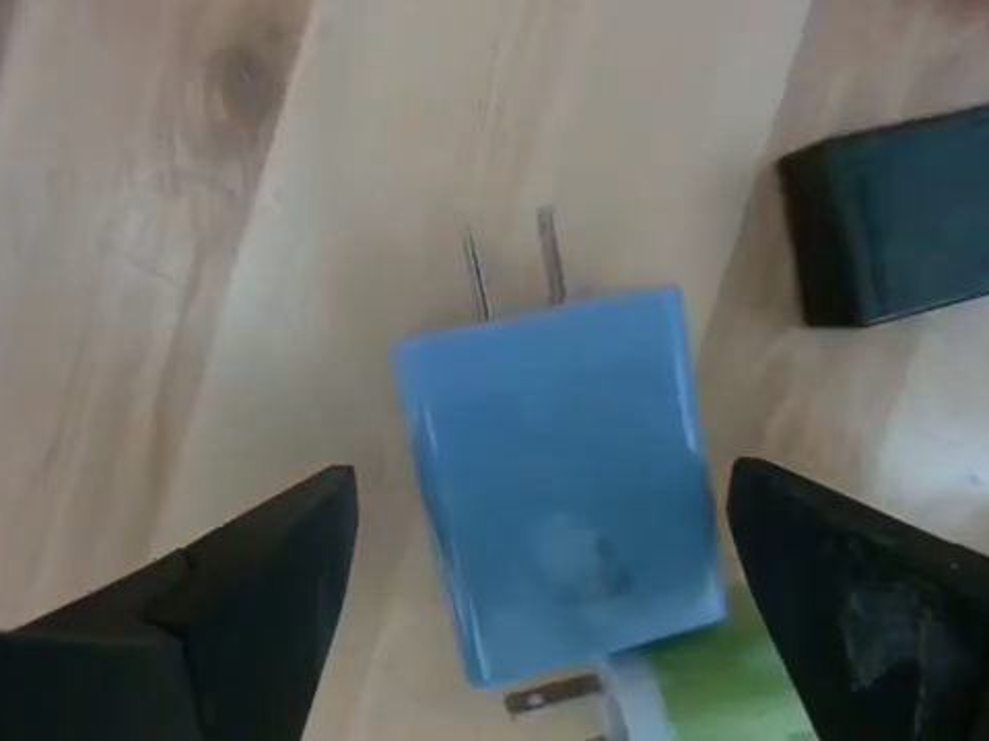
Could you estimate how far the black flat rectangle is from the gripper's fingertips in each direction? Please give signed x, y, z in inches, where the axes are x right, y down, z forward.
Answer: (2.8, -2.0, 0.3)
